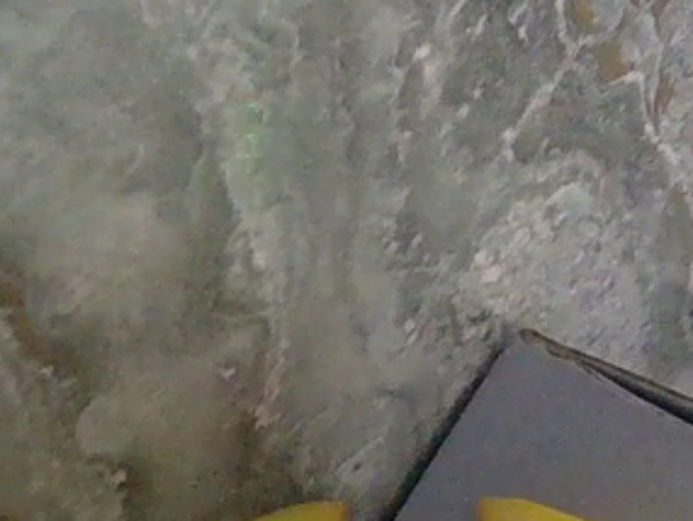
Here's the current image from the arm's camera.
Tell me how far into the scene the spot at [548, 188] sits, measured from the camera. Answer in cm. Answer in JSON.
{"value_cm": 10.8}

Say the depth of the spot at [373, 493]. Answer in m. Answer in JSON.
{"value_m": 0.108}

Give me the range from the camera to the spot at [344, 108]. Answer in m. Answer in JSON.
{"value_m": 0.080}

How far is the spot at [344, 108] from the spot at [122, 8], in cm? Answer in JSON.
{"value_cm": 2.3}

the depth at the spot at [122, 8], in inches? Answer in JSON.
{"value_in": 2.5}

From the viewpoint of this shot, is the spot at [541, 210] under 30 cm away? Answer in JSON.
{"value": true}

